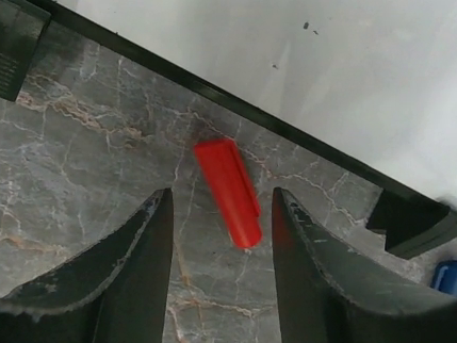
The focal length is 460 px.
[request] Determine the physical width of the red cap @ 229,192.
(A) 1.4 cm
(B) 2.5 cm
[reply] (A)
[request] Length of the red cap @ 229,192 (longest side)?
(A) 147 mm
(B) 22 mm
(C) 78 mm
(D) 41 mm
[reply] (D)
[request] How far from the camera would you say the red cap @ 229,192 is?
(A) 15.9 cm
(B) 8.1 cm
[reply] (A)
